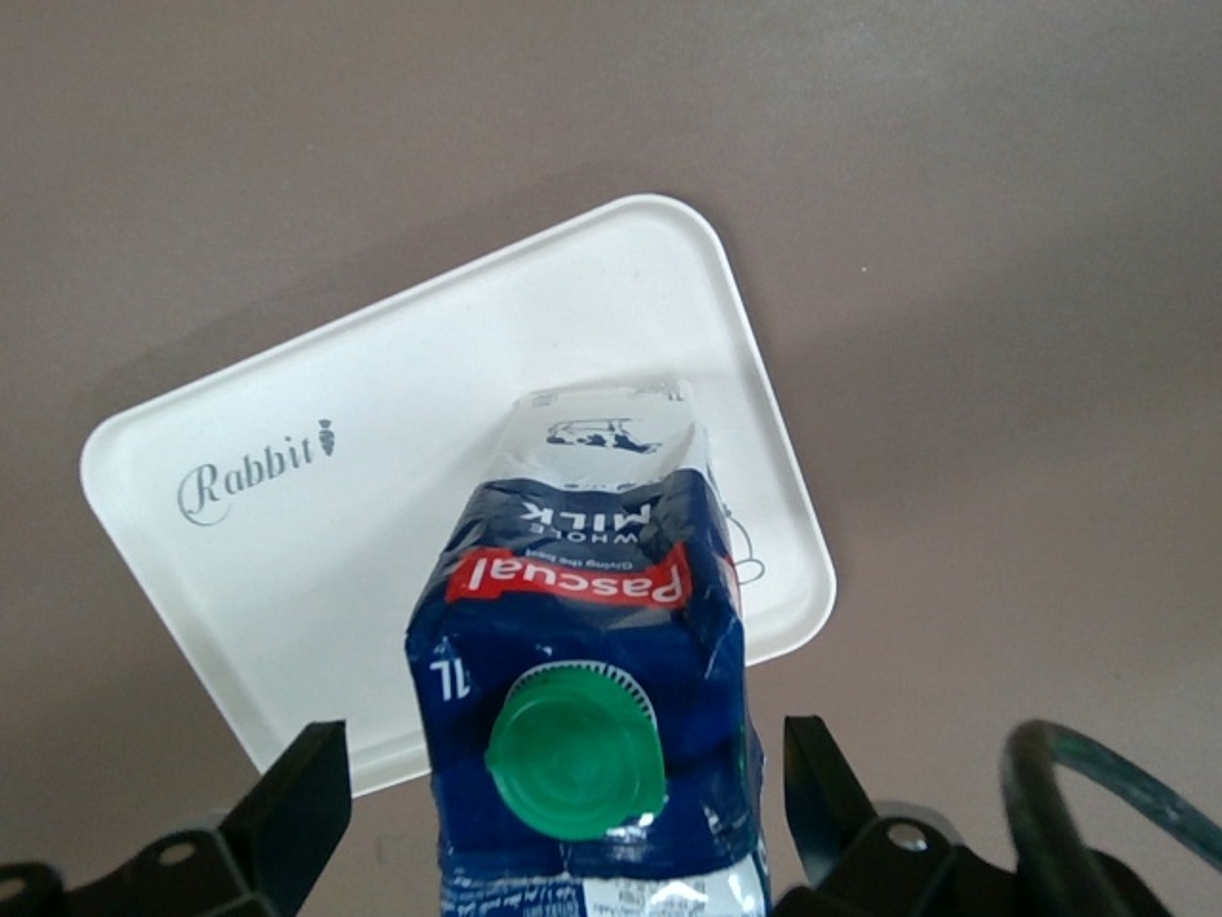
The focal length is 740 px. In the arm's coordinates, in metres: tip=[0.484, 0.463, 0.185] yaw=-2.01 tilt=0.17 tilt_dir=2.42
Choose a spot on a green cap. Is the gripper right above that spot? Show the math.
Green cap: pixel (573, 755)
Where the gripper would land: (567, 730)
Offset right in the image: about 0.004 m
Offset up in the image: about 0.013 m (as if seen from straight overhead; perspective puts the point's pixel below the landing spot)
Image right, in the arm's axes = (cos(yaw), sin(yaw)) = (cos(-2.01), sin(-2.01)) = (-0.425, -0.905)
Image up, in the arm's axes = (-sin(yaw), cos(yaw)) = (0.905, -0.425)
Move = offset right * image right + offset up * image up = 0.004 * (-0.425, -0.905) + 0.013 * (0.905, -0.425) = (0.010, -0.009) m
Goal = tip + move = (0.484, 0.463) + (0.010, -0.009) = (0.494, 0.454) m
Length of the move = sqrt(0.010^2 + (-0.009)^2) = 0.013 m
Lined up (within 0.02 m)? 0.013 < 0.02, so yes
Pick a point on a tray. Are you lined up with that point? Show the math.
Tray: pixel (287, 554)
Where the gripper would land: (567, 730)
Offset right in the image: about -0.151 m
Offset up in the image: about -0.034 m (as if seen from straight overhead; perspective puts the point's pixel above the landing spot)
Image right, in the arm's axes = (cos(yaw), sin(yaw)) = (cos(-2.01), sin(-2.01)) = (-0.425, -0.905)
Image up, in the arm's axes = (-sin(yaw), cos(yaw)) = (0.905, -0.425)
Move = offset right * image right + offset up * image up = -0.151 * (-0.425, -0.905) + (-0.034) * (0.905, -0.425) = (0.033, 0.151) m
Goal = tip + move = (0.484, 0.463) + (0.033, 0.151) = (0.517, 0.614) m
Length of the move = sqrt(0.033^2 + 0.151^2) = 0.155 m
Lined up (within 0.02 m)? 0.155 >= 0.02, so no
